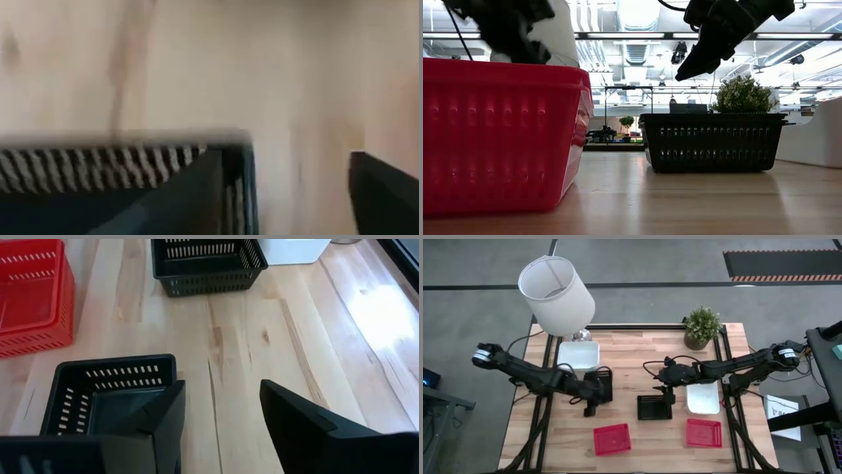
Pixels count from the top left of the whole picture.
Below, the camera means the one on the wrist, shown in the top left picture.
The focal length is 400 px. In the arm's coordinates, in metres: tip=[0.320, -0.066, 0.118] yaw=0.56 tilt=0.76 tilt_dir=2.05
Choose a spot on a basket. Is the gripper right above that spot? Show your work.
Basket: pixel (38, 199)
Spot straight below the gripper: (258, 209)
Offset right in the picture ≈ -0.116 m
Offset up in the picture ≈ 0.008 m
Picture right, in the arm's axes = (cos(yaw), sin(yaw)) = (cos(0.56), sin(0.56)) = (0.847, 0.531)
Picture up, in the arm's axes = (-sin(yaw), cos(yaw)) = (-0.531, 0.847)
Move = offset right × picture right + offset up × picture up = -0.116 × (0.847, 0.531) + 0.008 × (-0.531, 0.847) = (-0.103, -0.055) m
Target = tip + move = (0.320, -0.066) + (-0.103, -0.055) = (0.217, -0.121) m
Distance to move = √((-0.103)² + (-0.055)²) = 0.117 m
Lined up (within 0.02 m)? 0.117 ≥ 0.02, so no
